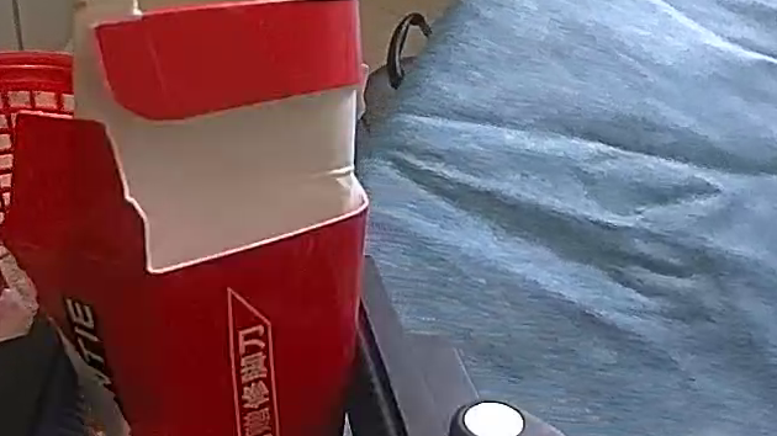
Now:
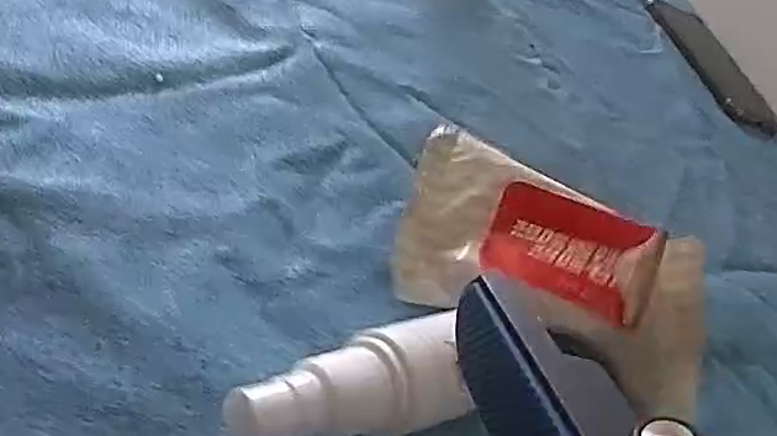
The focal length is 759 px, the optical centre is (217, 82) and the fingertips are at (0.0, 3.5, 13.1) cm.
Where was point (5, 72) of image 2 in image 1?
[697, 141]
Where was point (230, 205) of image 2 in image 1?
out of view
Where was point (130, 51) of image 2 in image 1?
[776, 133]
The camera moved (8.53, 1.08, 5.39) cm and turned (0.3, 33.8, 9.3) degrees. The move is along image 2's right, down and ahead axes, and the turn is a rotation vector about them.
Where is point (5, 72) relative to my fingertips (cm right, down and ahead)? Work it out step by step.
Match in image 1: (697, 141)
Lens distortion: too large to triangulate
Depth by eye ≈ 24.2 cm
Right of the camera ≈ -7.0 cm
Down from the camera ≈ -0.3 cm
Offset = (right, down, depth) − fingertips = (-7.0, -0.3, 24.2) − (0.0, 3.5, 13.1) = (-7.0, -3.8, 11.1) cm
Is that point where the fingertips would close? no
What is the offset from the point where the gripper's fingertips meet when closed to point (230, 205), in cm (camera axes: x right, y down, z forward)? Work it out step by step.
Match in image 1: out of view, so can't triangulate
Depth by eye ≈ 23.6 cm
Right of the camera = (x − centre x) × depth / focal length = (230 − 217) × 23.6 / 759 = 0.4 cm
Down from the camera = (y − centre y) × depth / focal length = (205 − 82) × 23.6 / 759 = 3.8 cm
Offset = (right, down, depth) − fingertips = (0.4, 3.8, 23.6) − (0.0, 3.5, 13.1) = (0.4, 0.3, 10.5) cm
Is that point where the fingertips would close? no
